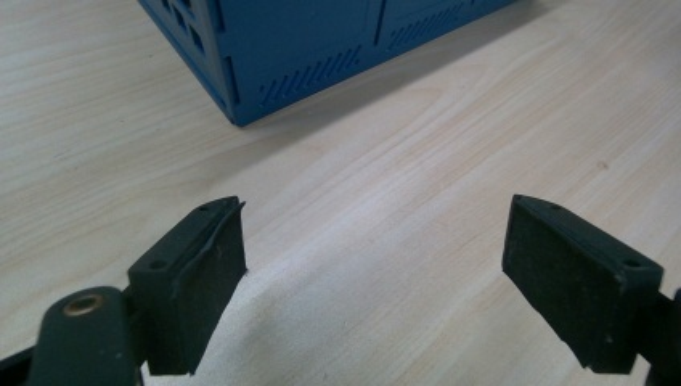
<question>Find the depth of the blue rack near 322,49. Give it in cm.</question>
<answer>Close to 16.3 centimeters.</answer>
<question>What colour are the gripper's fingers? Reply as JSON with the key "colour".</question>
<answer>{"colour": "black"}</answer>
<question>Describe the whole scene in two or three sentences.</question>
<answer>Two dark gripper fingers reach in from the lower left and lower right over a pale wood-grain surface. Part of a blue object with slots and openings in its sides stands at the top of the view, casting a soft shadow. The surface between the fingers is empty.</answer>
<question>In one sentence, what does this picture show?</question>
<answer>It shows an open gripper with two dark fingers above a light wood-grain surface, with part of a slotted blue object at the top.</answer>
<question>Depth estimate for the spot at pixel 283,90, please. Give it in cm.</question>
<answer>Looks like 17.0 centimeters.</answer>
<question>between the spot at pixel 81,287 and the spot at pixel 358,156 which is further from camera</question>
<answer>The spot at pixel 358,156.</answer>
